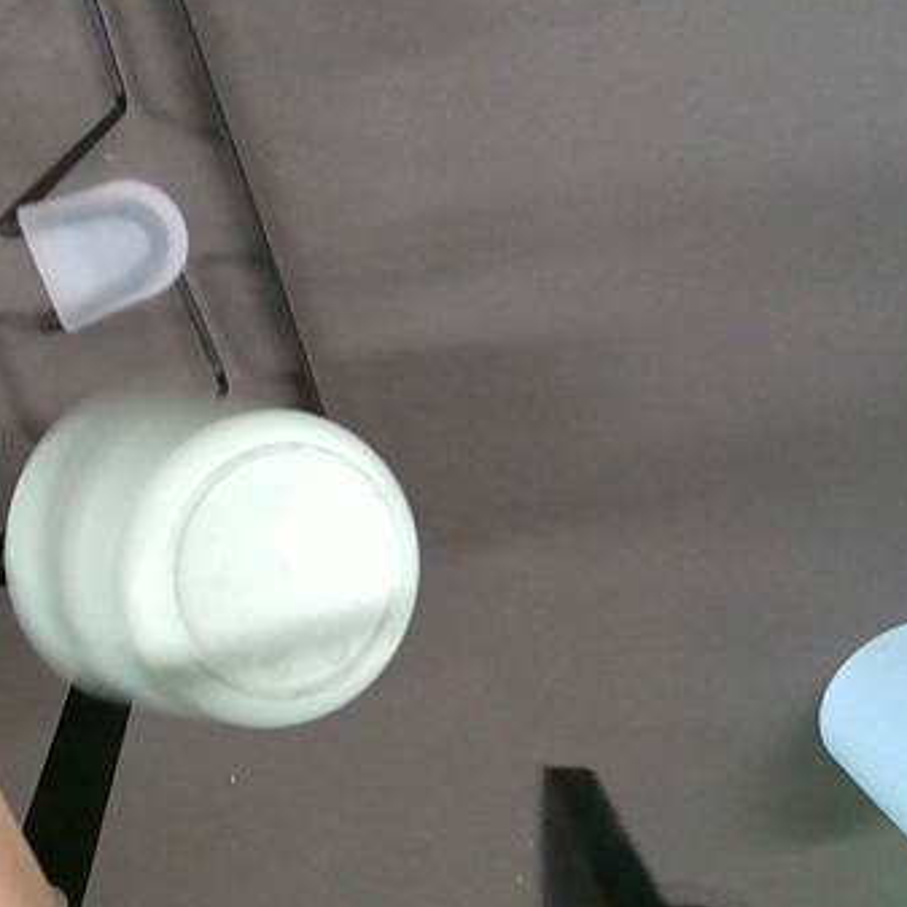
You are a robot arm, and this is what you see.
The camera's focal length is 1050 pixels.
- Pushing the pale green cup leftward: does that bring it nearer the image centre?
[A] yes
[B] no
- B
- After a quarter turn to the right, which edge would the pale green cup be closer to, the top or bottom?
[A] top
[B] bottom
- A
